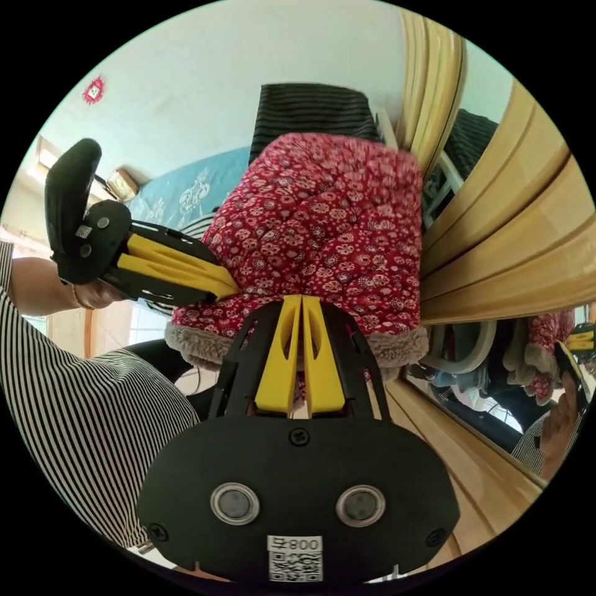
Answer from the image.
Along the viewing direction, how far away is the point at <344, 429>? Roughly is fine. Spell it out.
five centimetres
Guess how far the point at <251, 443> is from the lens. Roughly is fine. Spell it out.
four centimetres
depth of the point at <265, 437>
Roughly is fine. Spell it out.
four centimetres
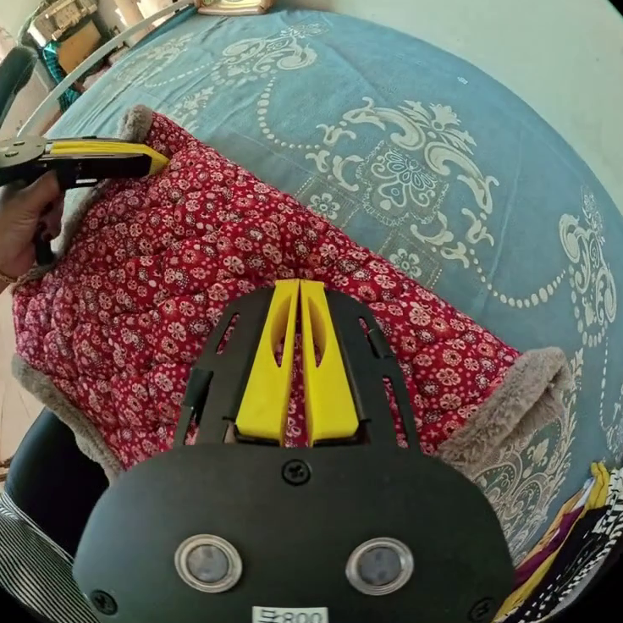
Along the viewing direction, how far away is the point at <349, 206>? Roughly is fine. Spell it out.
twenty-nine centimetres
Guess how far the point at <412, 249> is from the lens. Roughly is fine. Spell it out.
twenty-eight centimetres
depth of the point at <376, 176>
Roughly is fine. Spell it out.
thirty centimetres
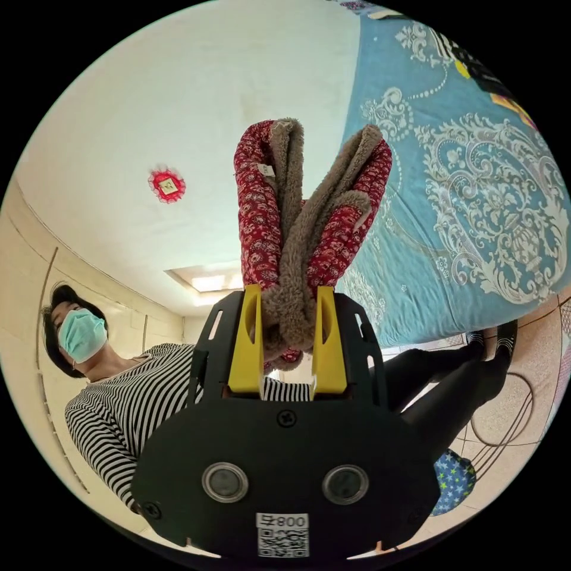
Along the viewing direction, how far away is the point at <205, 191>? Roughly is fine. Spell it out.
one hundred eight centimetres
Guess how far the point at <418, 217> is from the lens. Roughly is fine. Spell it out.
forty-three centimetres
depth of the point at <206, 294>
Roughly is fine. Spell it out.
three hundred twenty-five centimetres
